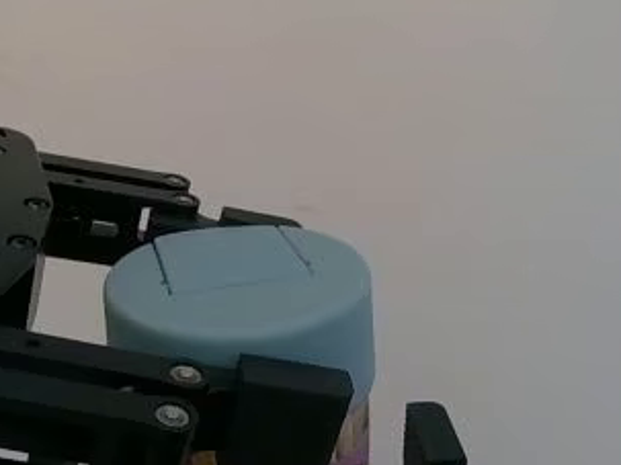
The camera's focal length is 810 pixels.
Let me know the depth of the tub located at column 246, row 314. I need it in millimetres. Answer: 137
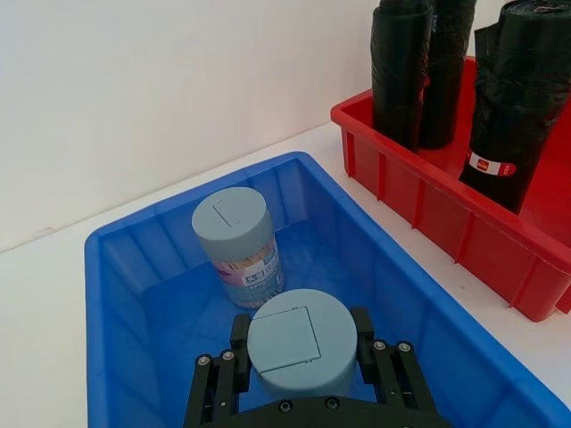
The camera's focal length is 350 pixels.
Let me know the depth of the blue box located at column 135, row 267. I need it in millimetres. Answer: 265
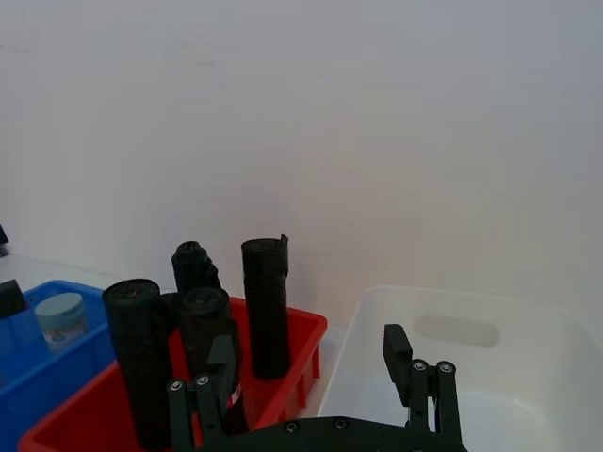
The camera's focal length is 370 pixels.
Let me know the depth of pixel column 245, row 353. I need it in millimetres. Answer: 453
